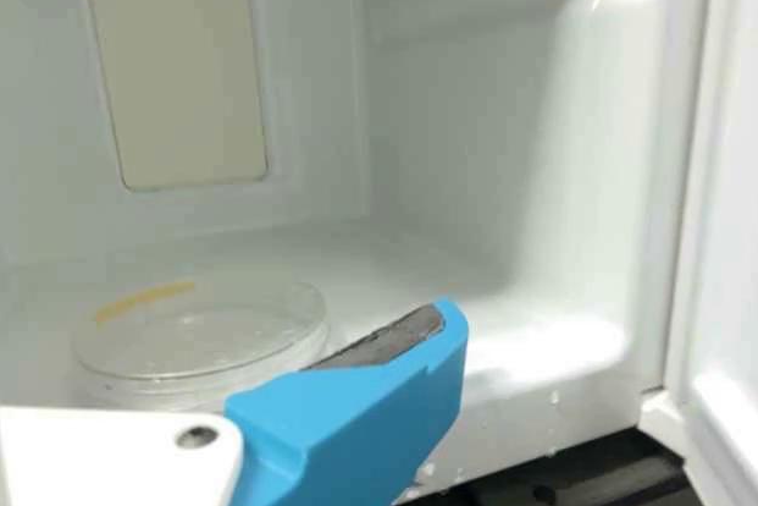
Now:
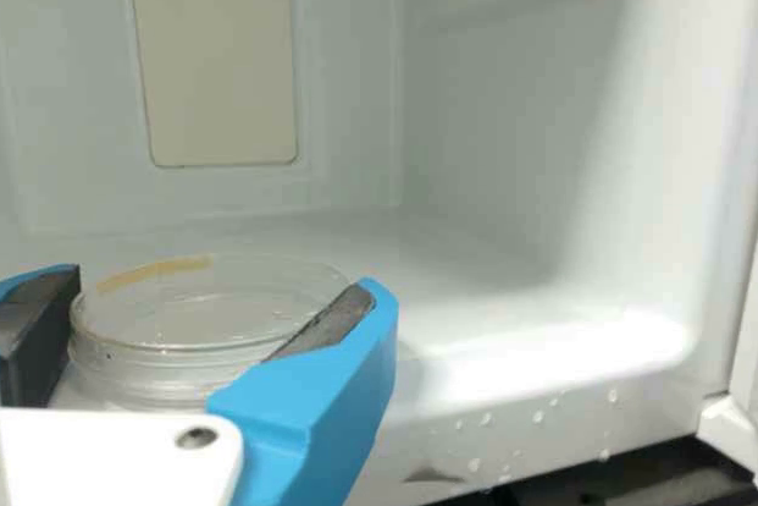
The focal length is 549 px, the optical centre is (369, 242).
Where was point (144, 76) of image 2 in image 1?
[112, 103]
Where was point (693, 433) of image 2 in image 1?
[635, 425]
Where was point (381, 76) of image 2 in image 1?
[345, 91]
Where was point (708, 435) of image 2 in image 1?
[648, 427]
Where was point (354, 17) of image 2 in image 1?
[315, 36]
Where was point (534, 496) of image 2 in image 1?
[489, 492]
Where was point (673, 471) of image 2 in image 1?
[617, 461]
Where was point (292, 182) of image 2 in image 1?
[263, 197]
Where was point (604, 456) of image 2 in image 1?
[552, 452]
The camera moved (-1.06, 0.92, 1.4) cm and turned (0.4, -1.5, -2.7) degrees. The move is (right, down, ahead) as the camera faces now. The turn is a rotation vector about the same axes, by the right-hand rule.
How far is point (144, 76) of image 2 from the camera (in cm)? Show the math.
Same point in image 1: (112, 103)
Lens distortion: small
With the camera's turn undone = (112, 103) rotated by (-0.4, 1.5, 2.7) degrees = (136, 97)
Parallax in y = 97 - 76 = 21 px
Pixels from centre = 97 - 242 = -145 px
Depth = (focal length * move down - pixels from centre * move ahead) / parallax = (549 * 0.92 - (-145) * 1.4) / 21 = (505.08 - (-203)) / 21 = 708.08 / 21 = 33.7 cm
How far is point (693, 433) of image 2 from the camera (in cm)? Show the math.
Same point in image 1: (635, 425)
Lens distortion: small
With the camera's turn undone = (635, 425) rotated by (-0.4, 1.5, 2.7) degrees = (644, 445)
Parallax in x = 644 - 693 = -49 px
Pixels from centre = 644 - 369 = 275 px
Depth = (focal length * move right - pixels from centre * move ahead) / parallax = (549 * (-1.06) - 275 * 1.4) / (-49) = (-581.94 - 385) / (-49) = -966.94 / (-49) = 19.7 cm
